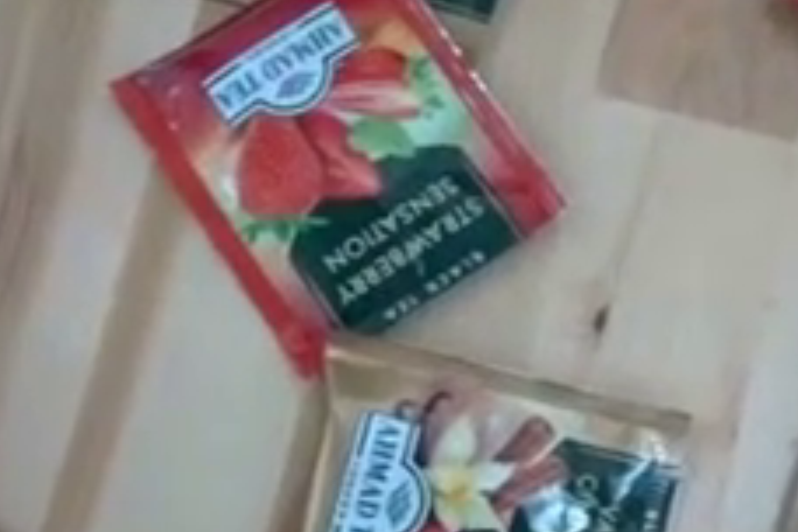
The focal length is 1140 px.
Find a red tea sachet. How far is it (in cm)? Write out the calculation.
Position in the image: (351, 162)
Edge pixels: (248, 8), (436, 295)
Span in pixels = sqrt((436 - 248)**2 + (295 - 8)**2) = 343 px
Actual span ~ 7.2 cm
Depth = focal length * actual span / span in pixels = 1140 * 7.2 / 343 = 23.9 cm
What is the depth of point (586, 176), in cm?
24.3
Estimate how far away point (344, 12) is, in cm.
23.7
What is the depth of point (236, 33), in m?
0.235
